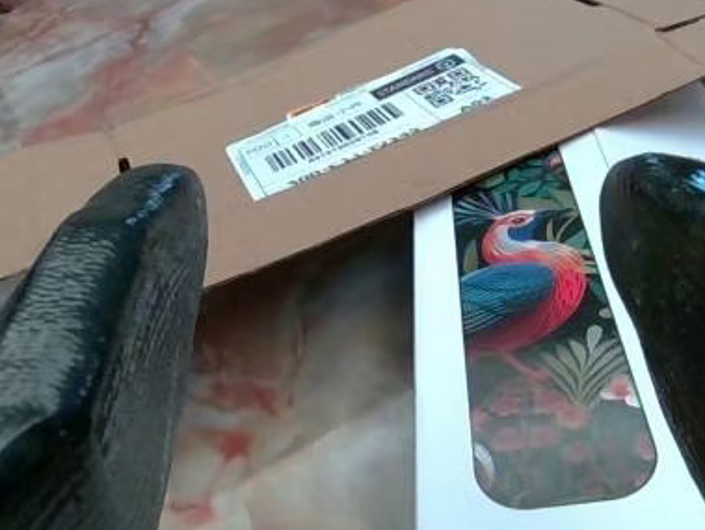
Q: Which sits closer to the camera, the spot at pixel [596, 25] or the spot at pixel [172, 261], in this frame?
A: The spot at pixel [172, 261]
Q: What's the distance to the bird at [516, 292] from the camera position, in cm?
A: 19.7 centimeters
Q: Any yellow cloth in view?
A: No
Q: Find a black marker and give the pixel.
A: This photo doesn't show any black marker.
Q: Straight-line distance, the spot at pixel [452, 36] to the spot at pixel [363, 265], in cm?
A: 10.7 centimeters
